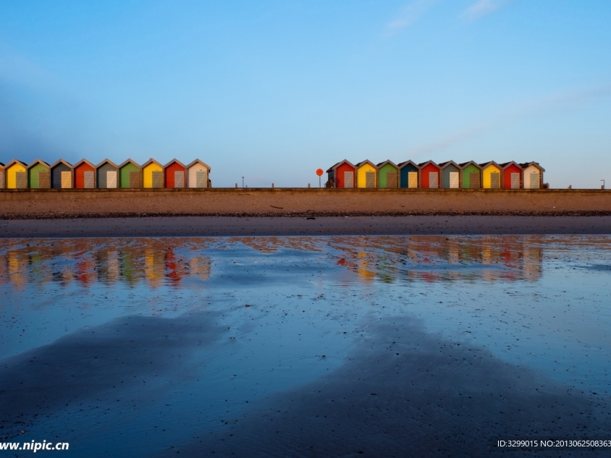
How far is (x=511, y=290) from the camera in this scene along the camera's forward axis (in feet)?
32.3

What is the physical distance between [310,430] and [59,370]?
2.93 m

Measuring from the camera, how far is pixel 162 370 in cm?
534

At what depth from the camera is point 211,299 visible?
9.03 m

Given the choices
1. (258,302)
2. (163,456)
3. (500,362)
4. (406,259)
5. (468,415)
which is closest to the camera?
(163,456)

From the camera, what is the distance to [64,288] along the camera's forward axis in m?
9.98

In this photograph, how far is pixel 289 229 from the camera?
83.4ft

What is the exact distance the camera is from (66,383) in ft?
16.2

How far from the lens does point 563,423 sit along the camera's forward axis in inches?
164

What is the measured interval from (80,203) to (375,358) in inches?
1446

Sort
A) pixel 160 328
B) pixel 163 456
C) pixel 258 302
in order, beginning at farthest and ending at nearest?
1. pixel 258 302
2. pixel 160 328
3. pixel 163 456

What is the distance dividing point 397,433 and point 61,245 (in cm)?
1766

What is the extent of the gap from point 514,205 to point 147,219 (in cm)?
2881

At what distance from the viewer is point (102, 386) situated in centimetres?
487

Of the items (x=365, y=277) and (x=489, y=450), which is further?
(x=365, y=277)

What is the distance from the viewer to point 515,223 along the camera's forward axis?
2882cm

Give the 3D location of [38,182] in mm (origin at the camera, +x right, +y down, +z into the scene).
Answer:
(-24511, -4244, 46381)

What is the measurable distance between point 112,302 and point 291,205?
2990 centimetres

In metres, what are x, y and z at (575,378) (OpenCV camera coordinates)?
(2.64, 1.46, 5.16)

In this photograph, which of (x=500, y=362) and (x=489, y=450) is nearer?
(x=489, y=450)

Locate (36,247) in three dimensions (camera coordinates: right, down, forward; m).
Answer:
(-9.70, 0.65, 18.25)

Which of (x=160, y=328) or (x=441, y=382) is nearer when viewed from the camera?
(x=441, y=382)

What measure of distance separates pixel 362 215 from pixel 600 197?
23.5m
